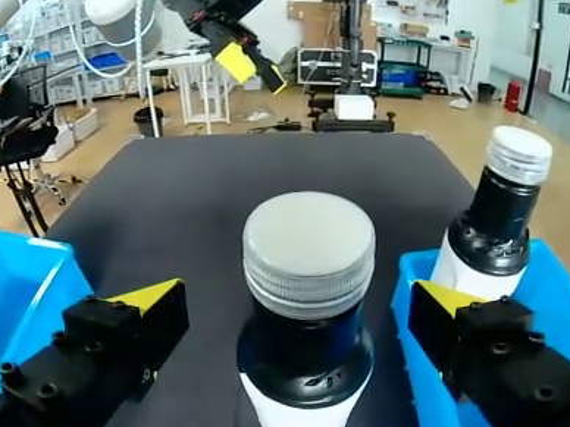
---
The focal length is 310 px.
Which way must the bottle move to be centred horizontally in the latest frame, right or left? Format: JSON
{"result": "left"}
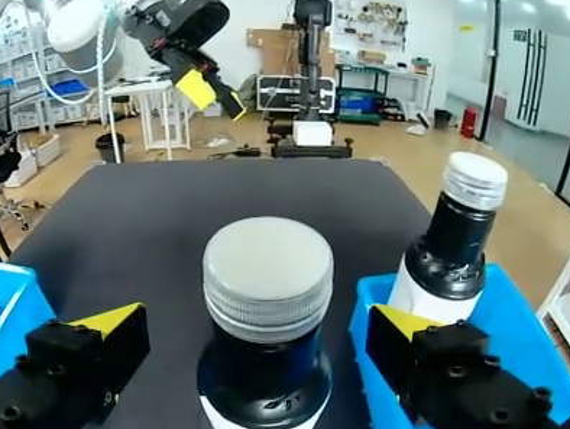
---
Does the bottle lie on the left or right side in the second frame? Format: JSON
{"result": "right"}
